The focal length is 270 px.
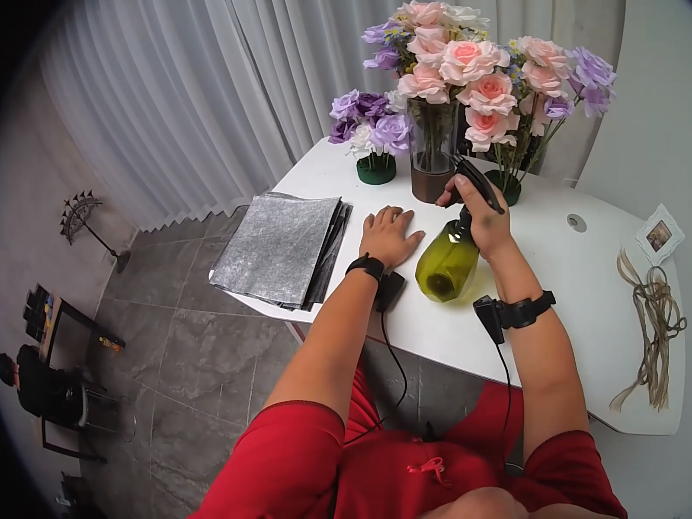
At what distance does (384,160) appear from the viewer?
612mm

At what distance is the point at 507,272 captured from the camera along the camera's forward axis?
0.926 feet

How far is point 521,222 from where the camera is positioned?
18.75 inches

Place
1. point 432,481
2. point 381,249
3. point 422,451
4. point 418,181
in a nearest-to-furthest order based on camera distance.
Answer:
point 432,481, point 422,451, point 381,249, point 418,181

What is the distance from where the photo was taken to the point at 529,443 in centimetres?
21.9

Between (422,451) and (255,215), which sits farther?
(255,215)

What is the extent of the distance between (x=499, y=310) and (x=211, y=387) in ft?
4.83

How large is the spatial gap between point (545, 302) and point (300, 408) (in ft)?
1.06

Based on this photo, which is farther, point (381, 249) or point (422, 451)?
point (381, 249)

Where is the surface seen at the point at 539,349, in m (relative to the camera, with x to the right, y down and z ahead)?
(0.243, 0.115, 0.258)

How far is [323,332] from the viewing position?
0.31 m

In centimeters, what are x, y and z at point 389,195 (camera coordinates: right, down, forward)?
(10.0, -15.2, 61.0)

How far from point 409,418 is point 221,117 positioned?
1750 millimetres

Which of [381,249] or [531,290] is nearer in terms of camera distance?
[531,290]

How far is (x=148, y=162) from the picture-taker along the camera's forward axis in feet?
4.82

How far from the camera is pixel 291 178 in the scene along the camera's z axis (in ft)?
2.47

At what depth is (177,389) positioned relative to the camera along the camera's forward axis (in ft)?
4.14

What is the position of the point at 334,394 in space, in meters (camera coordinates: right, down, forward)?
(-0.016, 0.145, 0.261)

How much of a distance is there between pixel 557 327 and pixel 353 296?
0.29 meters

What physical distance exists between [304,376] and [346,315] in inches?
4.02

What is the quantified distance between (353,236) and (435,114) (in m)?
0.30

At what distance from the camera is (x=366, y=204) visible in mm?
610

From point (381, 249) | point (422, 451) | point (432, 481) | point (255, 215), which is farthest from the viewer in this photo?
point (255, 215)
